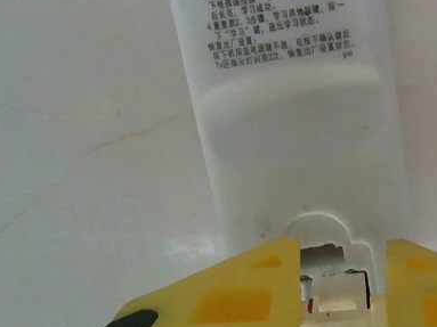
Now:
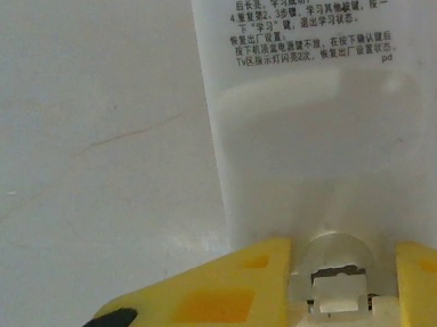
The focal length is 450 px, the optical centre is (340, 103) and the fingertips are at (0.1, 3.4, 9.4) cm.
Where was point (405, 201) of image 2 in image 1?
[375, 189]
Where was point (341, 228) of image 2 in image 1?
[318, 209]
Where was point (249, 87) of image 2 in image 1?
[227, 87]
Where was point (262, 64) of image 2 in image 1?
[238, 66]
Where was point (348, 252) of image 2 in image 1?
[326, 232]
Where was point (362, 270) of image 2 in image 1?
[339, 248]
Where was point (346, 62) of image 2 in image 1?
[311, 59]
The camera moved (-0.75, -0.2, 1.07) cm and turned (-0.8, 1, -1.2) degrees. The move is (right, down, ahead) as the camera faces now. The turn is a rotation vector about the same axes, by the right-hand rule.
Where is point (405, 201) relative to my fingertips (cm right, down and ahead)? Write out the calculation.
Same point in image 1: (375, 189)
Lens distortion: small
Corrected for the turn = (375, 189) rotated by (0.8, -1, 1.2) degrees = (365, 183)
Parallax in x = 365 - 405 = -40 px
Pixels from centre = 365 - 340 = 25 px
Depth = (focal length · move right - pixels from centre · move ahead) / parallax = (450 · (-0.75) - 25 · 1.07) / (-40) = (-337.5 - 26.75) / (-40) = -364.25 / (-40) = 9.1 cm
Right of the camera = (x - centre x) · depth / focal length = (405 - 340) · 9.1 / 450 = 1.3 cm
Down from the camera = (y - centre y) · depth / focal length = (201 - 103) · 9.1 / 450 = 2.0 cm
Offset = (right, down, depth) - fingertips = (1.3, 2.0, 9.1) - (0.1, 3.4, 9.4) = (1.2, -1.4, -0.3) cm
Is that point where the fingertips would close? maybe
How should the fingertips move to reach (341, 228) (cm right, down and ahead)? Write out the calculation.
Same point in image 1: (318, 209)
Lens distortion: small
Corrected for the turn = (318, 209) rotated by (0.8, -1, 1.2) degrees = (308, 202)
Parallax in x = 308 - 341 = -33 px
Pixels from centre = 308 - 340 = -32 px
Depth = (focal length · move right - pixels from centre · move ahead) / parallax = (450 · (-0.75) - (-32) · 1.07) / (-33) = (-337.5 - (-34.24)) / (-33) = -303.26 / (-33) = 9.2 cm
Right of the camera = (x - centre x) · depth / focal length = (341 - 340) · 9.2 / 450 = 0.0 cm
Down from the camera = (y - centre y) · depth / focal length = (228 - 103) · 9.2 / 450 = 2.6 cm
Offset = (right, down, depth) - fingertips = (0.0, 2.6, 9.2) - (0.1, 3.4, 9.4) = (-0.1, -0.8, -0.2) cm
Is that point where the fingertips would close? yes
